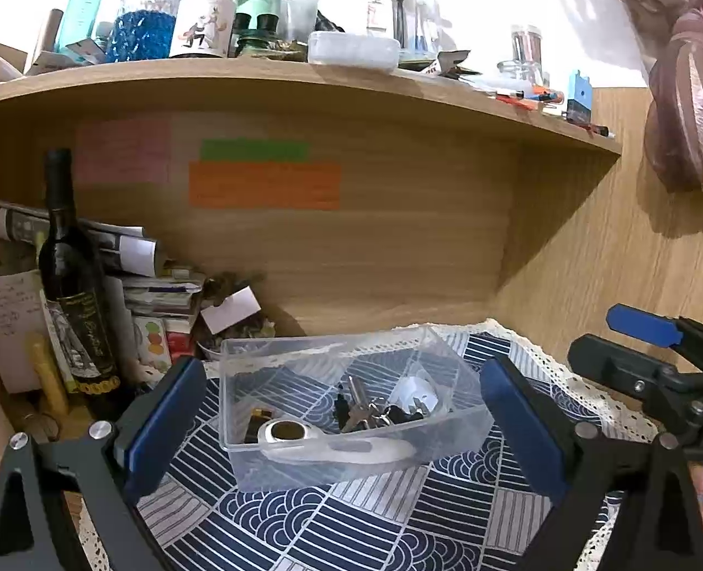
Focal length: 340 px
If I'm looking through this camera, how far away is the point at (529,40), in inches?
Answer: About 14.6 in.
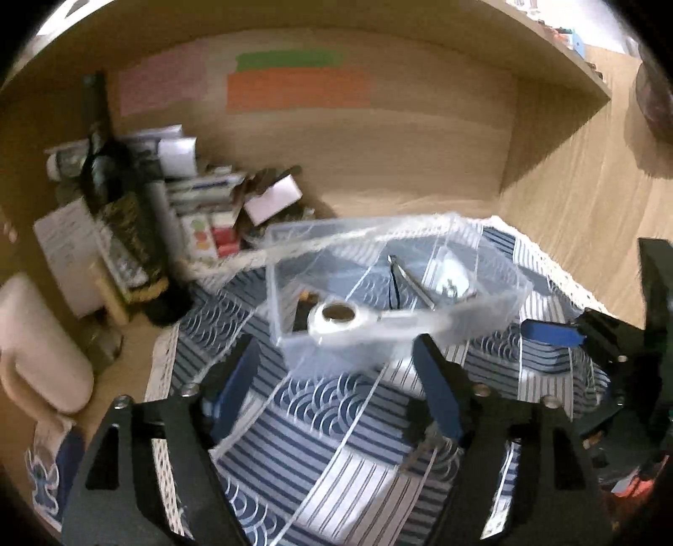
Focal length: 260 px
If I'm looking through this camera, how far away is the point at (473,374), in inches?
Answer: About 8.6 in.
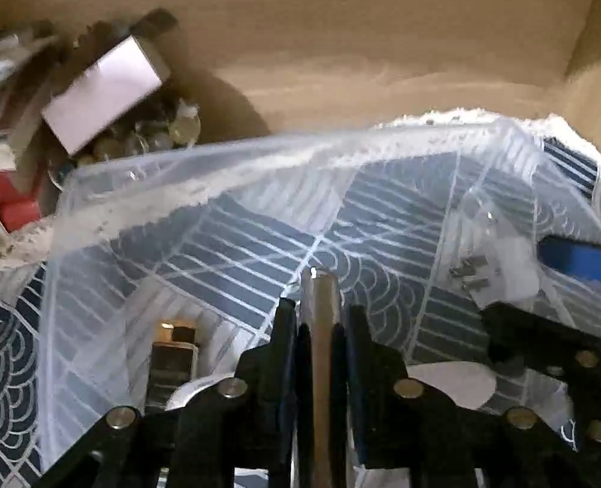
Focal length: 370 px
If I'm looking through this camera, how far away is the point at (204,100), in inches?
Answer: About 10.6 in.
